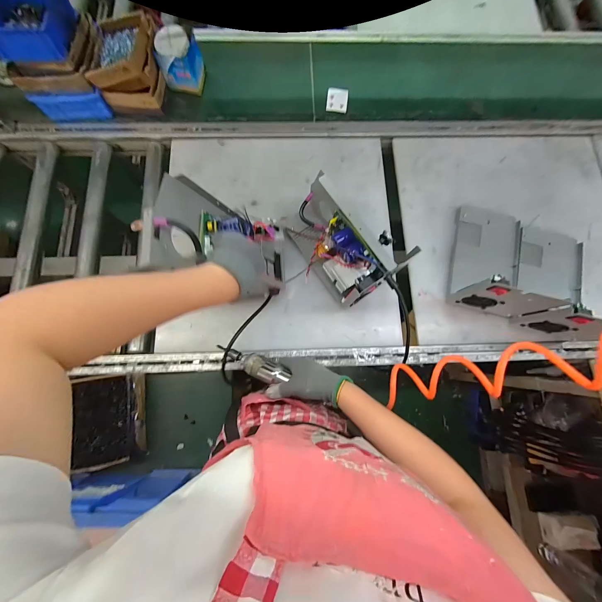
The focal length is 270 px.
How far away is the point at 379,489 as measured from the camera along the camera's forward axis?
0.224 metres

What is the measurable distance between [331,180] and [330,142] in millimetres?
133

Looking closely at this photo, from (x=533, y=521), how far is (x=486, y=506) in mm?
1033

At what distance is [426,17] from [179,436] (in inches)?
59.28

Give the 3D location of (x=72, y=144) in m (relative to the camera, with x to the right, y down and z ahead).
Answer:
(-0.673, -0.460, 0.808)

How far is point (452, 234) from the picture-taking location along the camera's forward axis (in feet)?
2.322

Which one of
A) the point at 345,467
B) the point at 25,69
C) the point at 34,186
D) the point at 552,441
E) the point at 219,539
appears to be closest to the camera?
the point at 219,539

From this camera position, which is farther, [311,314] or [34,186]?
[34,186]

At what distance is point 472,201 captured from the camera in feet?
2.394

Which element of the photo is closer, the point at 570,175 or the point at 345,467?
the point at 345,467

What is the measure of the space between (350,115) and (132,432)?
970mm

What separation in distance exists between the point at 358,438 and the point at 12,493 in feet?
1.123

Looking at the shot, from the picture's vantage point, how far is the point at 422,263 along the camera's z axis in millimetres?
713

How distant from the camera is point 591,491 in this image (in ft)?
2.769

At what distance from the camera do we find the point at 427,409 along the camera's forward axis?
1.319 meters

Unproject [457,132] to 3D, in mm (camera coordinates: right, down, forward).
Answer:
(453, -490, 794)

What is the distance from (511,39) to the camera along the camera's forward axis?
838mm

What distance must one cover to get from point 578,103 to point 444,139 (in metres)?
0.482

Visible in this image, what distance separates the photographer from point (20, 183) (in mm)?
861

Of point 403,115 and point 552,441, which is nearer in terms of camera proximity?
point 403,115

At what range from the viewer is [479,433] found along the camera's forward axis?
4.081 feet

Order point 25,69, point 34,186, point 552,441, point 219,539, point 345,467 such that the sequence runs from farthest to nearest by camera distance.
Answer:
point 552,441 > point 34,186 > point 25,69 > point 345,467 > point 219,539

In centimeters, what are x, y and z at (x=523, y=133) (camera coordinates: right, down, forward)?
(65.7, -49.4, 80.7)
